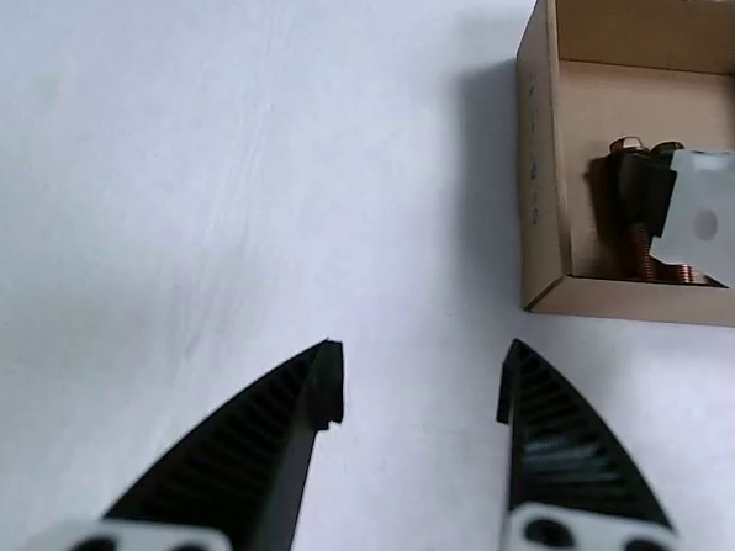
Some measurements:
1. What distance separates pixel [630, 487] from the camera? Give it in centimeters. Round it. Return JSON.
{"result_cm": 8}
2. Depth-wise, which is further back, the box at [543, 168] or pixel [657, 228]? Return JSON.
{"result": "box at [543, 168]"}
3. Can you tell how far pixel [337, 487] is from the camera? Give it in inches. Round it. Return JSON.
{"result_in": 9}
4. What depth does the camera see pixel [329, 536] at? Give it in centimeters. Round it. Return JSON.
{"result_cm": 22}
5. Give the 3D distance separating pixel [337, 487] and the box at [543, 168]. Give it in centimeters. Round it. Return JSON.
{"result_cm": 16}
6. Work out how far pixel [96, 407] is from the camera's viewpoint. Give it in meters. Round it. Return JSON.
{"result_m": 0.23}
